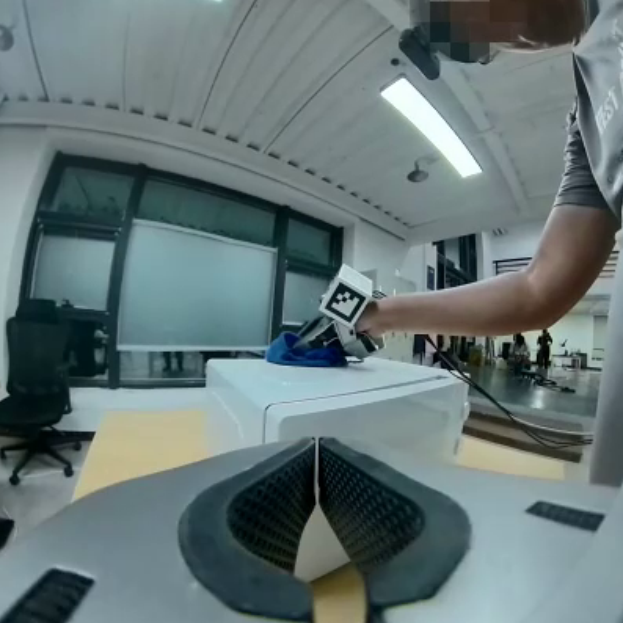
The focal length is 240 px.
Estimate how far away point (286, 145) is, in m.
2.14
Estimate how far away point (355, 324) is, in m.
0.40
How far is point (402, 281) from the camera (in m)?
3.16
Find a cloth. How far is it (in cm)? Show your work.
Position in the image: (284, 352)
Endpoints: (269, 347), (344, 353)
Size in pixels = √((344 − 269)² + (353 − 347)²) = 75 px
Real size ≈ 15.1 cm
Distance from the camera = focal length × real size / size in pixels = 240 × 15.1 / 75 = 48.3 cm
